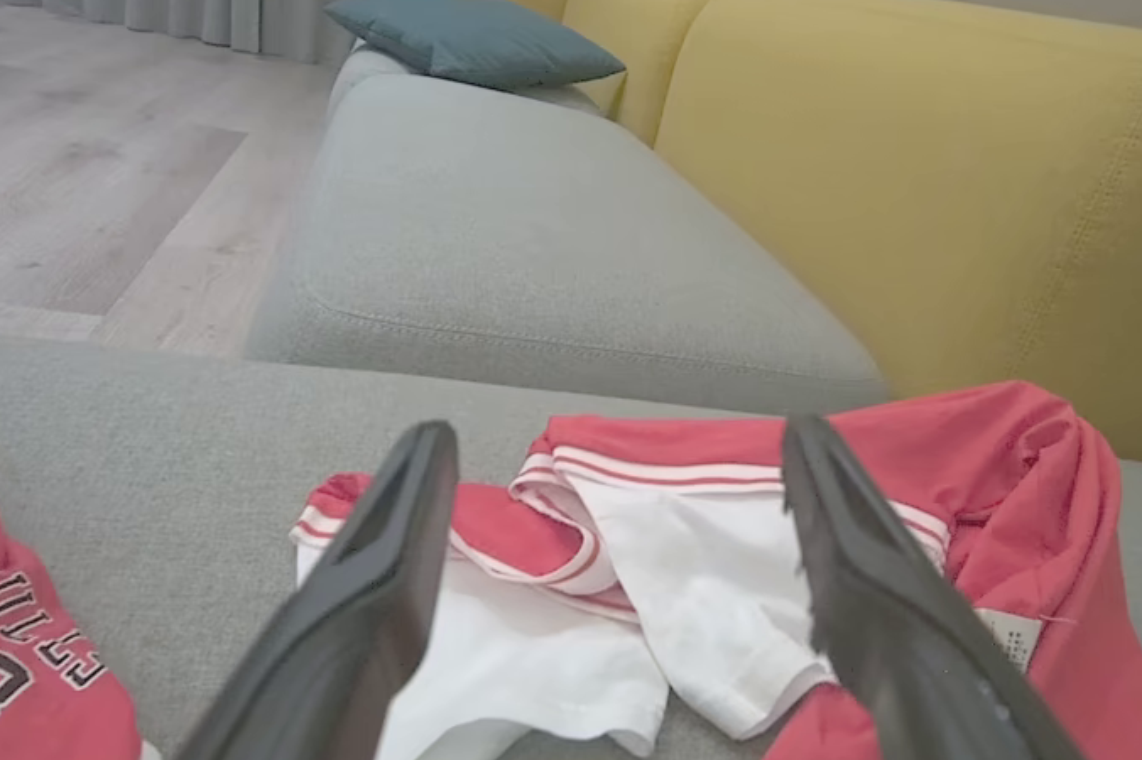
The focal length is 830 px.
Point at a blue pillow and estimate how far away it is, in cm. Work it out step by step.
Pixel: (470, 39)
Edge pixels: (326, 9), (624, 70)
Span in the image = √((624 - 326)² + (70 - 9)²) = 304 px
Physical span ≈ 65.1 cm
Depth = focal length × physical span / span in the image = 830 × 65.1 / 304 = 177.7 cm
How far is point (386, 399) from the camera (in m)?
0.438
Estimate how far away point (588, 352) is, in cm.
65.9
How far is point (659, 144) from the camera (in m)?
1.650
